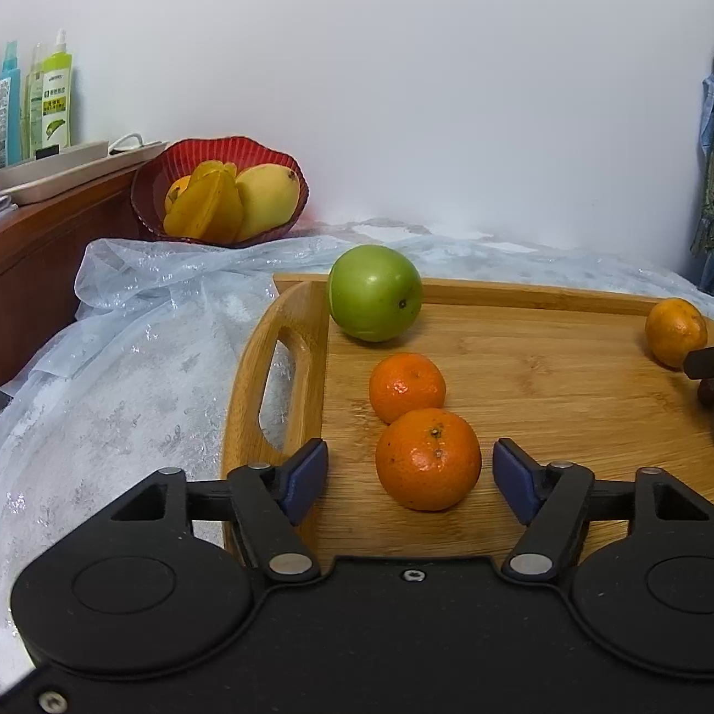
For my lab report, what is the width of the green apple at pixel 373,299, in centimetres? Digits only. 5.7
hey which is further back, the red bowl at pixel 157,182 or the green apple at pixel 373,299 red bowl
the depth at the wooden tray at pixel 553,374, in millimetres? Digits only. 249
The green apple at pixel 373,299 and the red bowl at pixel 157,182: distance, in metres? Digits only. 0.370
